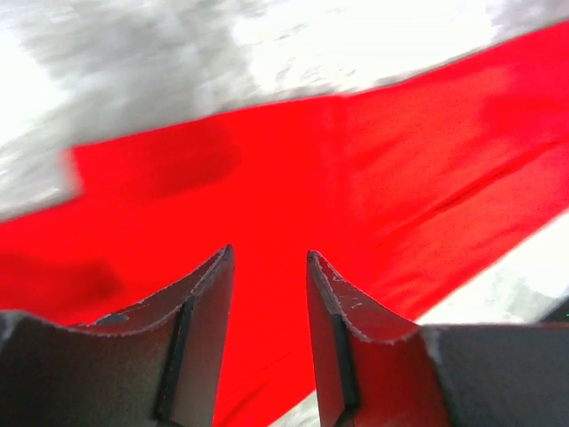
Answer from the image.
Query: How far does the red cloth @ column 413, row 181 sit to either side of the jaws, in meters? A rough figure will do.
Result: 0.11 to the right
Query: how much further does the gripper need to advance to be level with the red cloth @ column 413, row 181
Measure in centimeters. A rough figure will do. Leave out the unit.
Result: 13
